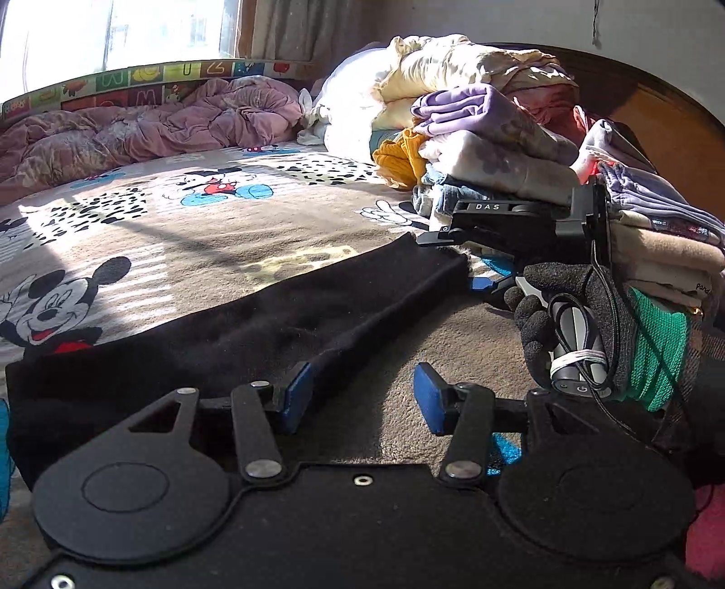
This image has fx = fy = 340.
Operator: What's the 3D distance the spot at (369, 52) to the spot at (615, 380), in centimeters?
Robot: 128.6 centimeters
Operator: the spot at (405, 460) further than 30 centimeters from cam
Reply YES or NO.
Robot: NO
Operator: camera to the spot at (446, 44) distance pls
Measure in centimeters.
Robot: 83.8 centimeters
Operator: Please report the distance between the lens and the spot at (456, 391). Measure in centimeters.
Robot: 10.4 centimeters
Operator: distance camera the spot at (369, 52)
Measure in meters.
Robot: 1.021 meters
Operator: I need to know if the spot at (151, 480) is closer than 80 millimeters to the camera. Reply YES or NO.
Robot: YES
